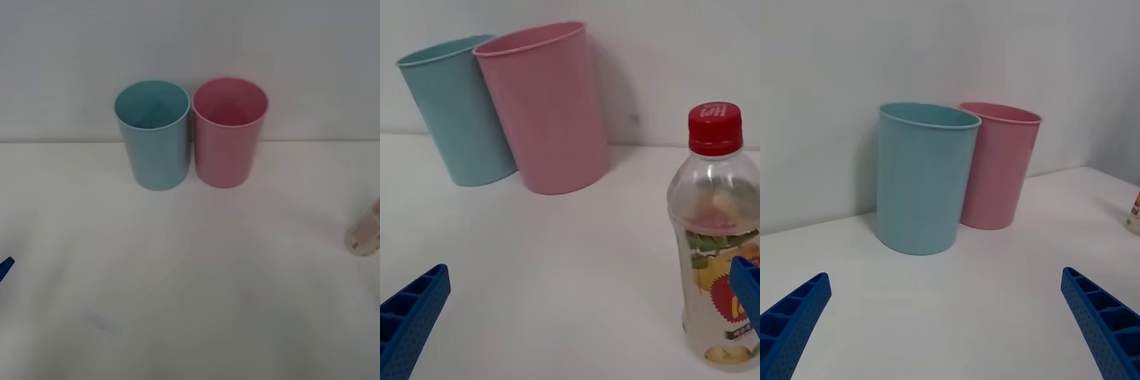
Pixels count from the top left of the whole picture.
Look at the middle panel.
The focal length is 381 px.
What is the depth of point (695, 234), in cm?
23.7
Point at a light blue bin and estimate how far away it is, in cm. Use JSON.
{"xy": [453, 112], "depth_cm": 57.8}
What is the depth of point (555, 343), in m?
0.346
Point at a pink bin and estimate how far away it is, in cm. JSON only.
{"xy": [546, 108], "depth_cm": 50.3}
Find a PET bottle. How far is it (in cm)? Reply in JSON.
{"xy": [720, 238], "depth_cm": 22.9}
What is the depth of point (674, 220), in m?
0.248
